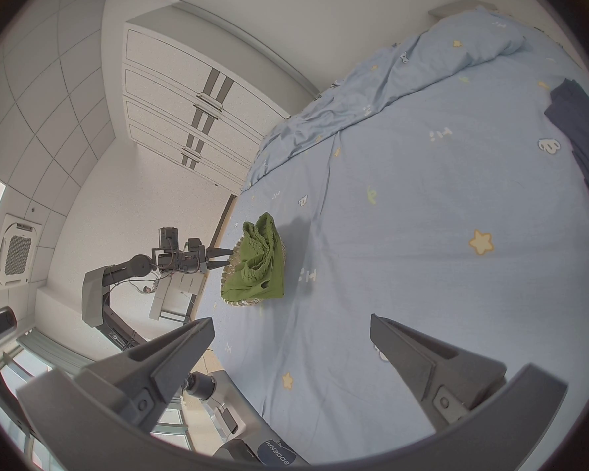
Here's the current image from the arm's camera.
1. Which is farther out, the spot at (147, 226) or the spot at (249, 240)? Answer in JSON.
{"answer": "spot at (147, 226)"}
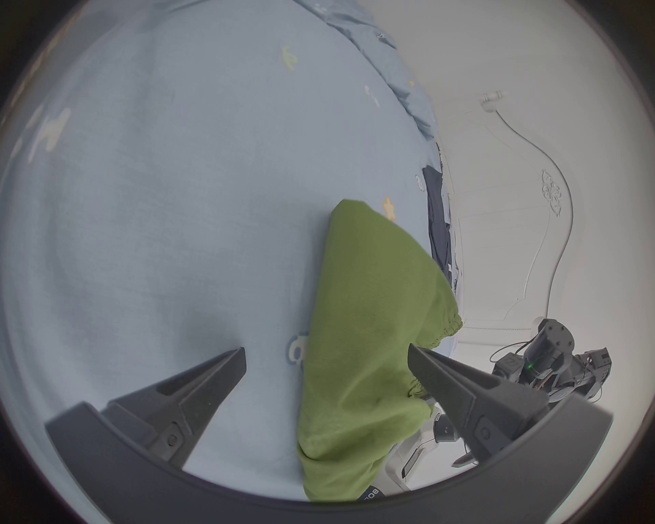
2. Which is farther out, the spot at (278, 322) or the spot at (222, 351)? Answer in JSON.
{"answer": "spot at (278, 322)"}
